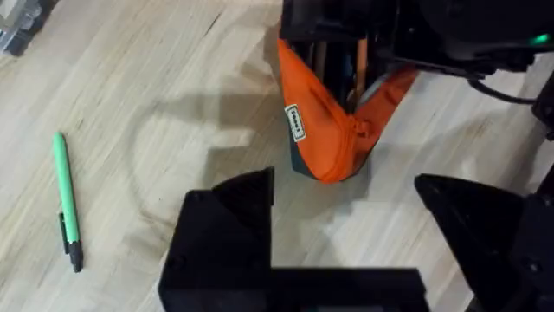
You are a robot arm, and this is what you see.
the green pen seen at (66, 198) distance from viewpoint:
323 millimeters
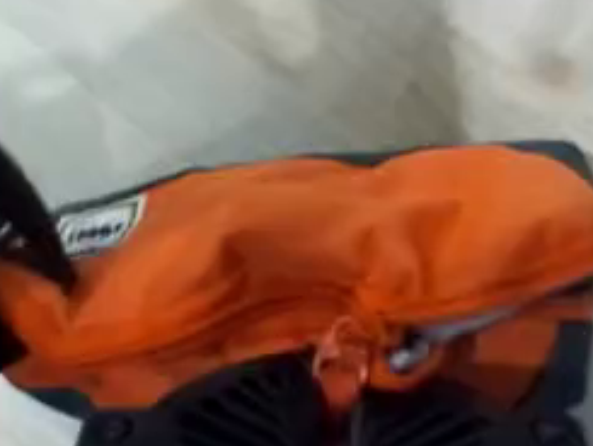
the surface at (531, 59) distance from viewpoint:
278 millimeters
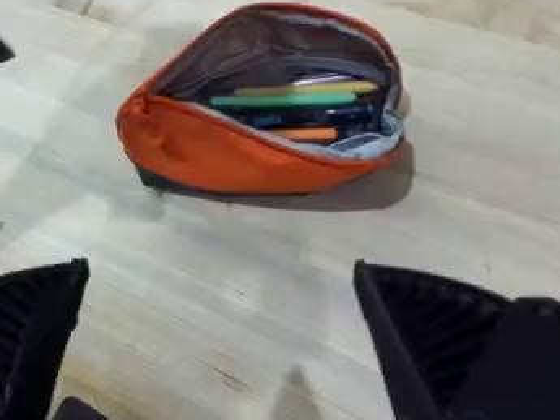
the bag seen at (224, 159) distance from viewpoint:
439 millimeters
